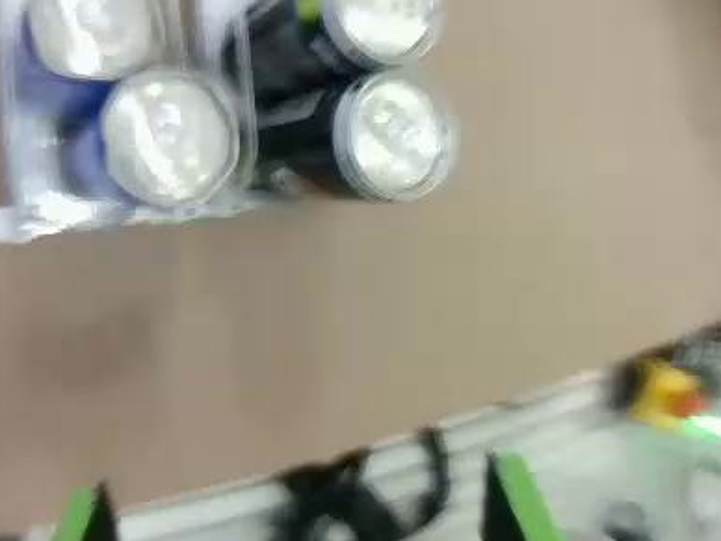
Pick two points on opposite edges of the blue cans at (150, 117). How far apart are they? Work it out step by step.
True span ≈ 4.9 cm
Opposite edges: (150, 69), (150, 205)
Span in pixels = 205 - 69 = 136 px
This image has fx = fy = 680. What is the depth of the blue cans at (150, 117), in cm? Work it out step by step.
Distance from the camera = focal length · true span / span in pixels = 680 · 4.9 / 136 = 24.5 cm
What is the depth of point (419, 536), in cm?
64.6
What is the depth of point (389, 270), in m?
0.451
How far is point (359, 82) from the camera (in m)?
0.271
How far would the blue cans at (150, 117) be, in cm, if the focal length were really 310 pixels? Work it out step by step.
Distance from the camera = focal length · true span / span in pixels = 310 · 4.9 / 136 = 11.2 cm
